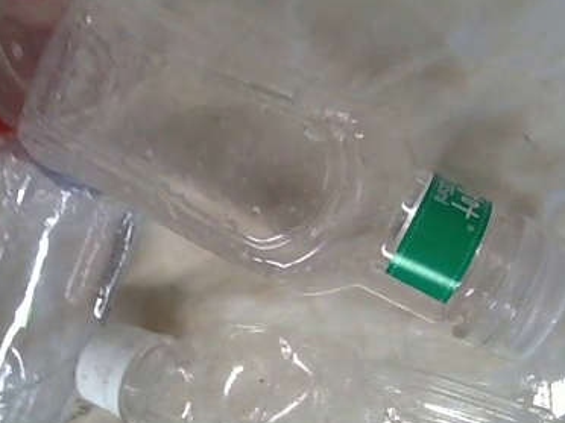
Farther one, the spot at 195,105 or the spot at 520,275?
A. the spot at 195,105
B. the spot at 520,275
A
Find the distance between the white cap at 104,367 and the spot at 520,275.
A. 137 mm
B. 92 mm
A
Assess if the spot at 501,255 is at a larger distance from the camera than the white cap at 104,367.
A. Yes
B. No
B
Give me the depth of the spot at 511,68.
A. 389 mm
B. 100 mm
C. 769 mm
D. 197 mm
D
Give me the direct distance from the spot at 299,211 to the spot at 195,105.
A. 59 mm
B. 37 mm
A
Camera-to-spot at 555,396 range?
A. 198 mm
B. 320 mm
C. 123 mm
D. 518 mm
A
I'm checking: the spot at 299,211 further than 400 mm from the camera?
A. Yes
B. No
B
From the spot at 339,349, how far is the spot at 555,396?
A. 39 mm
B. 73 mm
B
